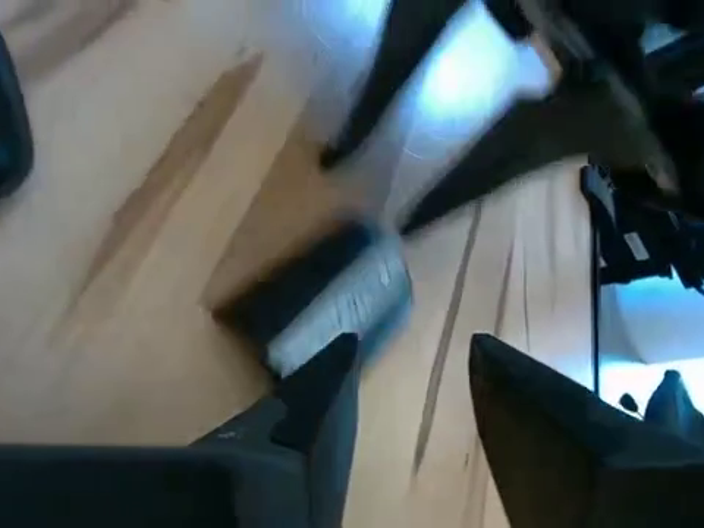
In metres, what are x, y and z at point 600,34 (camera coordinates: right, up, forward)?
(0.076, 0.070, 0.143)

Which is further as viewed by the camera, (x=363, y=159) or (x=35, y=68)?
(x=363, y=159)

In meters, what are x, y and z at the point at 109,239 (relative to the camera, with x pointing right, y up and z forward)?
(-0.044, 0.004, 0.085)

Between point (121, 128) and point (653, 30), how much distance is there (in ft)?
0.49

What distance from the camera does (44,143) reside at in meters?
0.08

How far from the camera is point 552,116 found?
148 millimetres

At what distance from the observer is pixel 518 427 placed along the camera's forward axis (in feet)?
0.25

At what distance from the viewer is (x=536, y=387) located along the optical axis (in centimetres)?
7.4

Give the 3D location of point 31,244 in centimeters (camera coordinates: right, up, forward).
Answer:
(-5.2, 0.3, 7.6)

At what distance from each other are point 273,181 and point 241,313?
3.4 cm

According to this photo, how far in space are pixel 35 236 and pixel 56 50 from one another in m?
0.04

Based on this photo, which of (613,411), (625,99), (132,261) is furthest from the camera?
(625,99)

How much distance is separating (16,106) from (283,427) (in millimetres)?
66

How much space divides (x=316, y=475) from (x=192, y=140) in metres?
0.07

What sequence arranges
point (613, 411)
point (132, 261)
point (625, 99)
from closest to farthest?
point (613, 411) < point (132, 261) < point (625, 99)

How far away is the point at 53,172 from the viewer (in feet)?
0.27

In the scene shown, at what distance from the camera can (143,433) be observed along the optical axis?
82 mm

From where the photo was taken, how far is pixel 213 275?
0.321 ft

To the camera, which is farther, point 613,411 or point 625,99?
point 625,99

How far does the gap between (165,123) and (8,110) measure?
2.9 cm

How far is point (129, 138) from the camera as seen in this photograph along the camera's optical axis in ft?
0.30

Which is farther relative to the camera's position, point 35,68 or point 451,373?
point 451,373

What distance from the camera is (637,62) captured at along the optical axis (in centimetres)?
14.6
